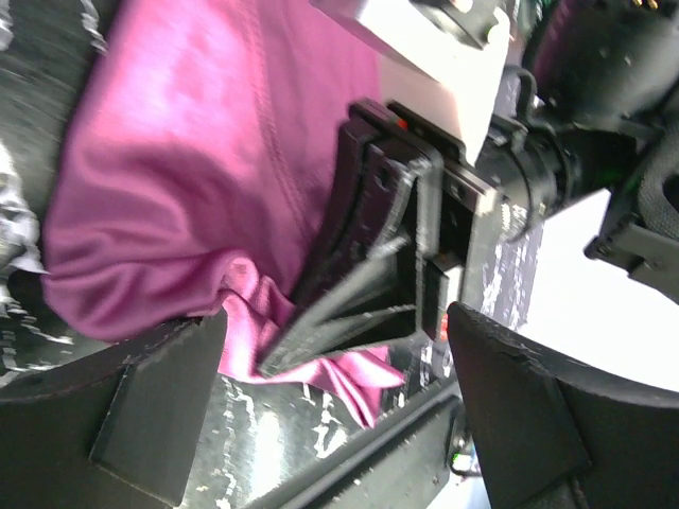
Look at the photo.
[request] What depth would a depth sensor at the camera report for the point at (489,369)?
[A] 331 mm
[B] 109 mm
[C] 229 mm
[D] 158 mm
[reply] B
[request] Is the camera more than 34 mm away from the point at (582,406)?
[A] No
[B] Yes
[reply] B
[request] Are the camera and the point at (585,91) separated by more than 100 mm?
[A] No
[B] Yes
[reply] B
[request] Now find how far the point at (571,90) is from the point at (153,128).
[A] 307 mm
[B] 164 mm
[C] 88 mm
[reply] B
[request] How far is the point at (153,128) from where the picture was taken?
[A] 227 mm
[B] 515 mm
[C] 342 mm
[D] 150 mm
[reply] D
